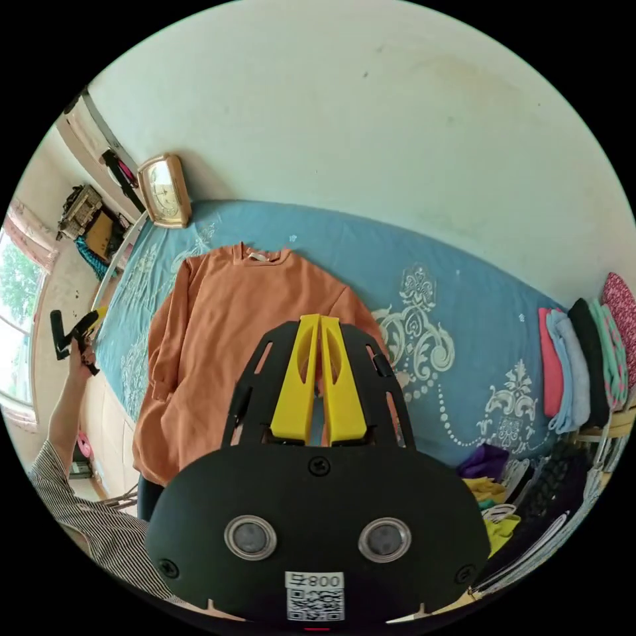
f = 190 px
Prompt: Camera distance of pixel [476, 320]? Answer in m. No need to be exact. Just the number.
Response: 0.39

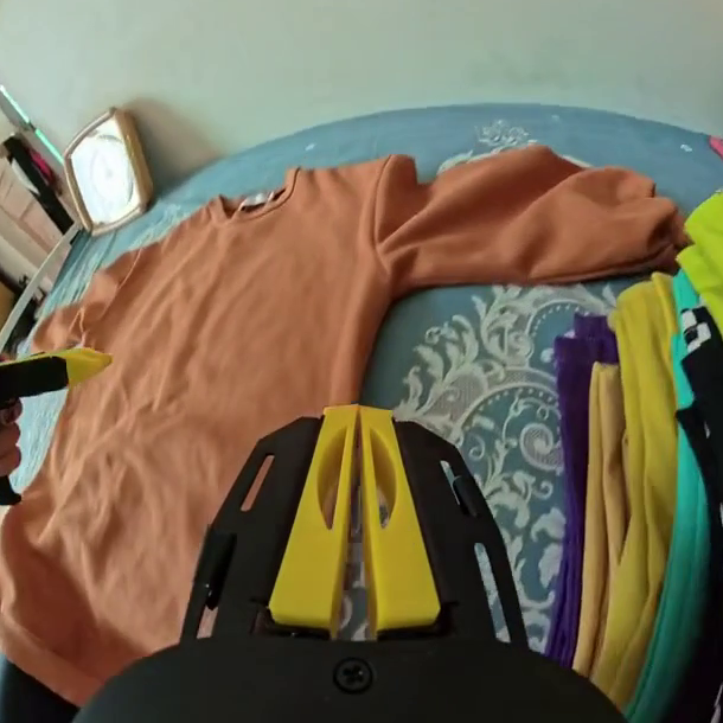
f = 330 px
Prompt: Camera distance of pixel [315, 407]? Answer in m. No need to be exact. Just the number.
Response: 0.28

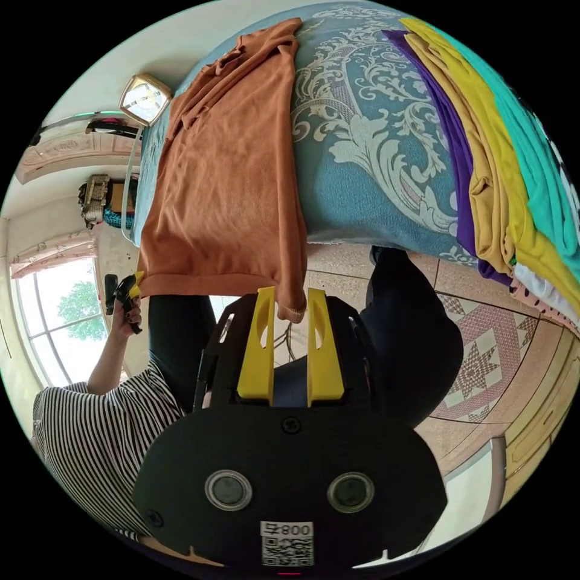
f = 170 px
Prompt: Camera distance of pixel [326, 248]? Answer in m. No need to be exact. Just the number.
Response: 0.73

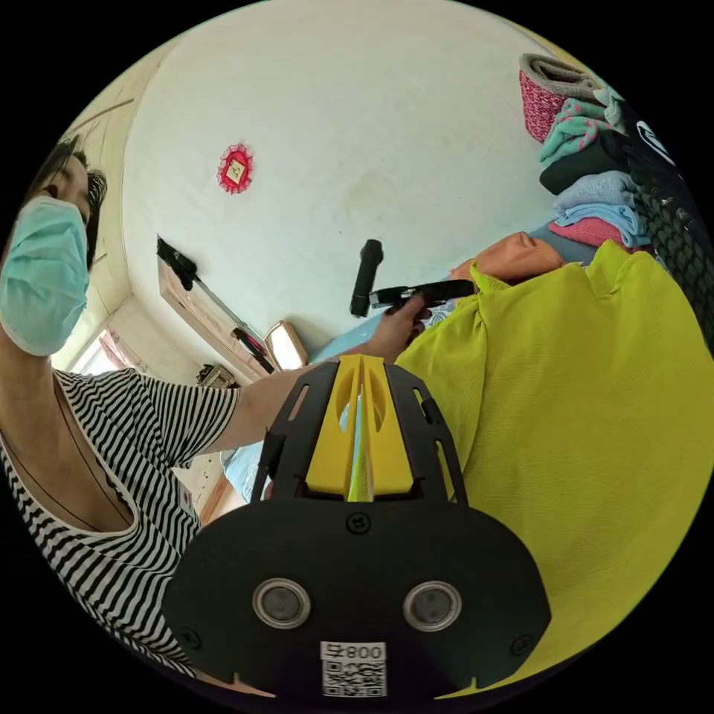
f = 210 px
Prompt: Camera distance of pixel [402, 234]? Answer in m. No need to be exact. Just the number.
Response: 0.79

